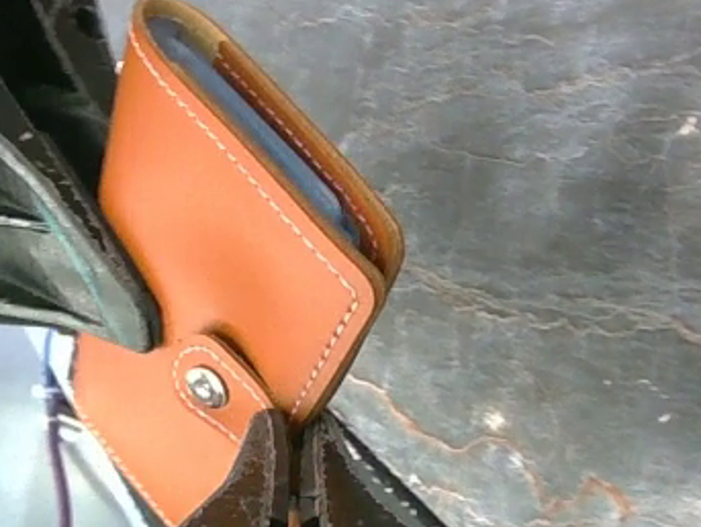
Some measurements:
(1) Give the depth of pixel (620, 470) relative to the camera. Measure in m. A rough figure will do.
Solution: 0.19 meters
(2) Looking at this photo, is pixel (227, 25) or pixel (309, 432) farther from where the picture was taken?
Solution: Pixel (227, 25)
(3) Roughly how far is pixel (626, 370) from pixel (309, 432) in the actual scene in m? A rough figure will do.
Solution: 0.09 meters
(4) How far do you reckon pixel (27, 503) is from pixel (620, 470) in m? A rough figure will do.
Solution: 0.44 meters
